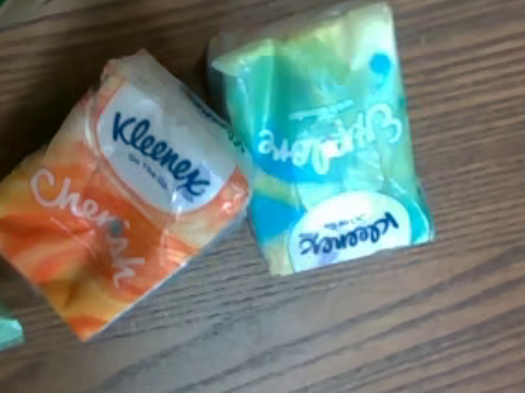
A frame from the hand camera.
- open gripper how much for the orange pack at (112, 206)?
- 5.0 centimetres
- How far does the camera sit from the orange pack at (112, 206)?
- 16.2 centimetres
